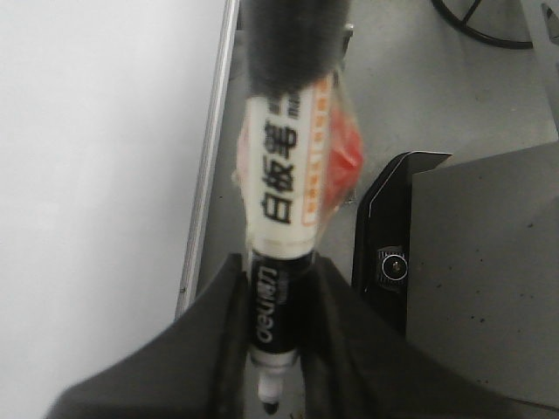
Prompt: What distance separates the surface at (x=374, y=80) from the camera? Report lengths in centimetres. Just the number.
Response: 123.3

Prompt: Say how far the surface at (x=33, y=155) is from the surface at (x=255, y=197). Report lengths in centimetres. Just the number.
Response: 22.7

Prompt: Guess how far the surface at (x=55, y=36) is from the lens. Report lengths in centimetres. Just the number.
Response: 27.6

